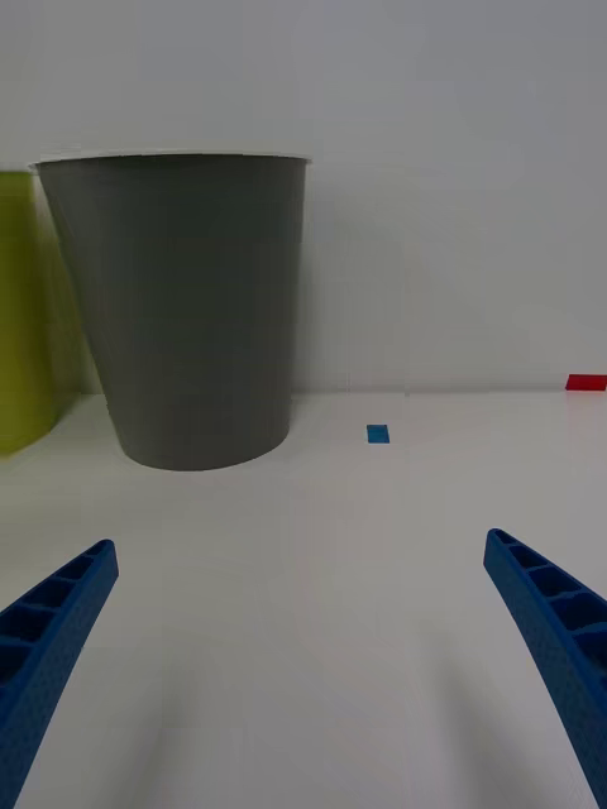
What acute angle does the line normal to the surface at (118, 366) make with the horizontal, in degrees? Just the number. 6
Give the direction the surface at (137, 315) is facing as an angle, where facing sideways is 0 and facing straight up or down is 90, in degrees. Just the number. 8
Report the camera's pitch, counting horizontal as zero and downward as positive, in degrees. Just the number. 22
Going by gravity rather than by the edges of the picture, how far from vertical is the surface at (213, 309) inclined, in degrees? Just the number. 7
